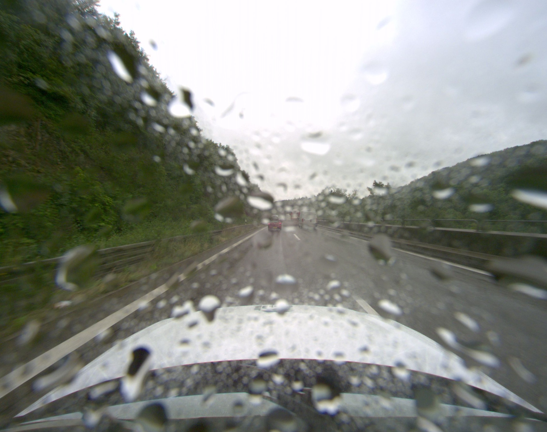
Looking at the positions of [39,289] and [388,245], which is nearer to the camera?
[39,289]

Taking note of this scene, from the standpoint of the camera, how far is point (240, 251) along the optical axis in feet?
36.1

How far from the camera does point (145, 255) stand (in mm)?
6959

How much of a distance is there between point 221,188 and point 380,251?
3657 cm

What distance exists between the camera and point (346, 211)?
1698 inches

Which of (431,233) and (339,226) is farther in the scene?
(339,226)

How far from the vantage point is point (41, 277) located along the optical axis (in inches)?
150

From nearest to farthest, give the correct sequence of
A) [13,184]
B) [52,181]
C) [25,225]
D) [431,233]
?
[25,225] < [13,184] < [52,181] < [431,233]

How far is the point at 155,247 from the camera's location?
294 inches

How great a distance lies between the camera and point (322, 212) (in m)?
53.0

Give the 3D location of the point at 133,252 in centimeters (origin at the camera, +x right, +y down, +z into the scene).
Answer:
(-391, 100, 645)

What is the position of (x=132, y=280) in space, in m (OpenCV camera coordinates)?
(-3.28, 1.47, 5.38)

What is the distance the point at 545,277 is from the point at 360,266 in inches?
161

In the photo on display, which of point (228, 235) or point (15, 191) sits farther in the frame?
point (228, 235)

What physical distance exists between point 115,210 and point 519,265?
620 inches

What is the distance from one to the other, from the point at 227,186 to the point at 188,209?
31179 mm

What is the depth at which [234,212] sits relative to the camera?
4129 cm

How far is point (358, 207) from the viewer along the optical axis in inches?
1953

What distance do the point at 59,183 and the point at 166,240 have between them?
560cm

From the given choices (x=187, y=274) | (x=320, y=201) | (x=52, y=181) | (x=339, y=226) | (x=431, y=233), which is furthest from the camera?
(x=320, y=201)

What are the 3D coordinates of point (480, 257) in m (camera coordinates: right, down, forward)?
(6.51, 1.28, 7.47)

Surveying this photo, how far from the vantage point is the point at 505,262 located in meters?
6.63

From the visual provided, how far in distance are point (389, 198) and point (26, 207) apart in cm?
3774
